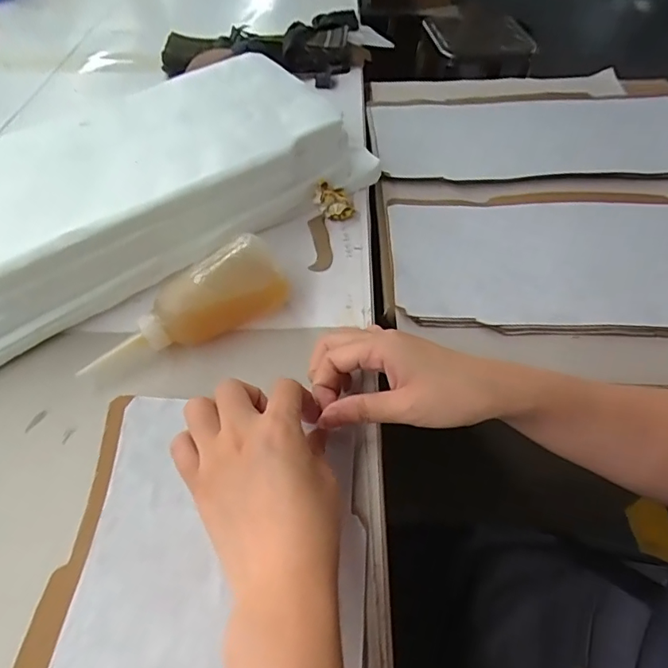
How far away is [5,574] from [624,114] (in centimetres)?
85.9

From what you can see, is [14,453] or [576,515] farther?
[576,515]

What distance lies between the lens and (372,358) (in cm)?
33.1

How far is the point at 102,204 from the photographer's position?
413mm

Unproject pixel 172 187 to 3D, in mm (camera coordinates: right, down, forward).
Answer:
(-135, -123, 419)

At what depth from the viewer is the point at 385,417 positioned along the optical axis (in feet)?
1.078

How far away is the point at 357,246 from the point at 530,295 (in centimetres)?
17.0

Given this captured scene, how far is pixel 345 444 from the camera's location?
353 millimetres

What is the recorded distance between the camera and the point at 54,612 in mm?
300

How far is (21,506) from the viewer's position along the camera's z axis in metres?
0.342

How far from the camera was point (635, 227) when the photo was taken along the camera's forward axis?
52.2 centimetres

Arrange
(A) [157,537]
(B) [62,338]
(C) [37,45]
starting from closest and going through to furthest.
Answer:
(A) [157,537] → (B) [62,338] → (C) [37,45]

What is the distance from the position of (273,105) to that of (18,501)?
0.395m

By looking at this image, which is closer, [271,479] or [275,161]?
[271,479]

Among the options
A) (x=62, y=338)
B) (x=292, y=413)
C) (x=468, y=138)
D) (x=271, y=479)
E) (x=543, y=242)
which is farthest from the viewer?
(x=468, y=138)

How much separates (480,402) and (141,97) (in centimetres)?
41.9

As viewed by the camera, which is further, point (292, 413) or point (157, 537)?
point (157, 537)

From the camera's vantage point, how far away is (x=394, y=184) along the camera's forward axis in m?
0.571

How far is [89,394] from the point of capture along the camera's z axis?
38.7 cm

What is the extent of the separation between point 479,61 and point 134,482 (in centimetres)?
155.6

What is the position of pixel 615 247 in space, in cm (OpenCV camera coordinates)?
(28.3, -8.7, 50.4)

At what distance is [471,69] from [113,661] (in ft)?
5.412

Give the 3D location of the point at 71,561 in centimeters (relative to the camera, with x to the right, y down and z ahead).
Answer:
(-16.5, 14.4, 31.6)
